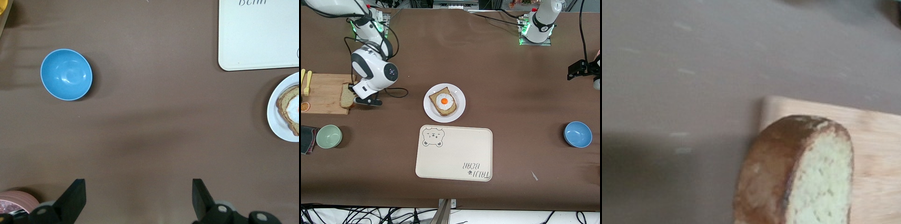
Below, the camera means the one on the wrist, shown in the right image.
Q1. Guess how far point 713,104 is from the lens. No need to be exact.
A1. The camera is 264 mm from point 713,104.

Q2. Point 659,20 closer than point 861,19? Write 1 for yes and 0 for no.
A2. 1

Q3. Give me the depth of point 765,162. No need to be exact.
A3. I'd estimate 138 mm.

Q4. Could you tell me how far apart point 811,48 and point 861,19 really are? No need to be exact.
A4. I get 61 mm.

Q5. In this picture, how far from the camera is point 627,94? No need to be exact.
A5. It's 229 mm away.

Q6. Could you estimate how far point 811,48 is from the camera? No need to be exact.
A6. About 311 mm from the camera.

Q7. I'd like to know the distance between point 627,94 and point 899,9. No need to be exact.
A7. About 253 mm apart.

